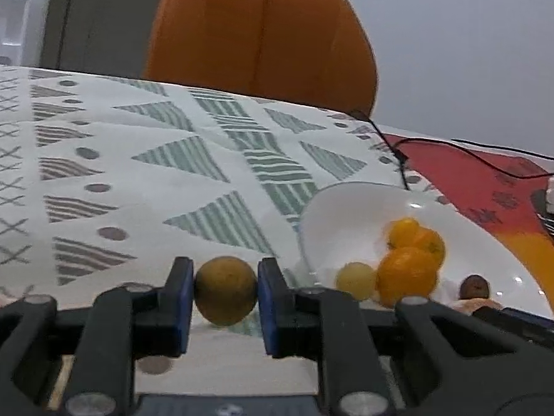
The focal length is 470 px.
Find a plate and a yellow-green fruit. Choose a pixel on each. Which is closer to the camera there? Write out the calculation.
Plate: pixel (345, 219), depth ≈ 33.5 cm
Yellow-green fruit: pixel (226, 281), depth ≈ 13.0 cm
Comparison: 13.0 < 33.5
Answer: yellow-green fruit
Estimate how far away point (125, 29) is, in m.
1.681
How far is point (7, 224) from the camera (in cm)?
25.1
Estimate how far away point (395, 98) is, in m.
1.261
